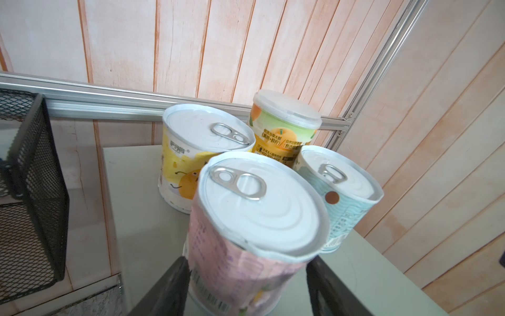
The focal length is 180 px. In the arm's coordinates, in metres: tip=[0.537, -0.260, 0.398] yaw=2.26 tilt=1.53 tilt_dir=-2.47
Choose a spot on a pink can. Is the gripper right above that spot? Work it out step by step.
Pink can: at (259, 213)
Spot straight below the gripper: (246, 265)
Error right in the picture ≈ -0.001 m
Error up in the picture ≈ 0.007 m
Picture right, in the arm's axes = (cos(yaw), sin(yaw)) = (cos(2.26), sin(2.26)) = (-0.636, 0.772)
Picture up, in the arm's axes = (-sin(yaw), cos(yaw)) = (-0.772, -0.636)
Move = error right × picture right + error up × picture up = -0.001 × (-0.636, 0.772) + 0.007 × (-0.772, -0.636) = (-0.005, -0.005) m
Goal = tip + move = (0.537, -0.260) + (-0.005, -0.005) = (0.532, -0.265) m
Distance to move = √((-0.005)² + (-0.005)²) = 0.007 m
Lined up (within 0.02 m)? 0.007 < 0.02, so yes
